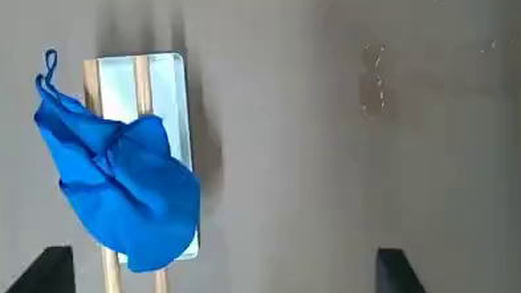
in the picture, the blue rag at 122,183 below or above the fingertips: above
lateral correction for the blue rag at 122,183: left
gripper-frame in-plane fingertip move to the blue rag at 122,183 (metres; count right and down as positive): -0.11, 0.06
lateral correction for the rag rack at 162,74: left
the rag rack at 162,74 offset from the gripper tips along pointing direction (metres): 0.43
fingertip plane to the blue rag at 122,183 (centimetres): 27
